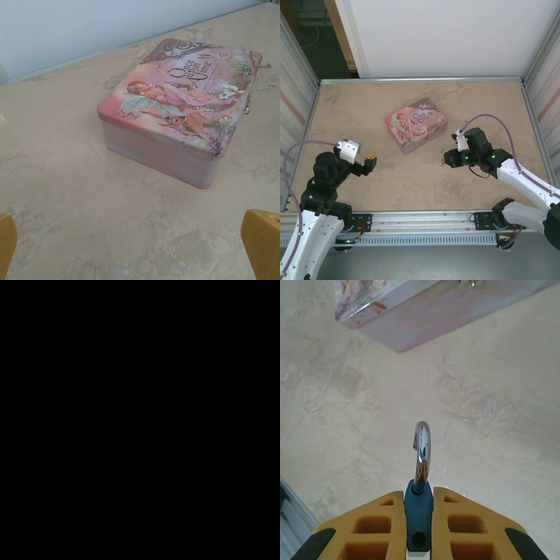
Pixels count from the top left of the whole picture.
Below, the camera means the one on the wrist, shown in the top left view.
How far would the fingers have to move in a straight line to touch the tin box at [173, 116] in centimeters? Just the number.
21.9

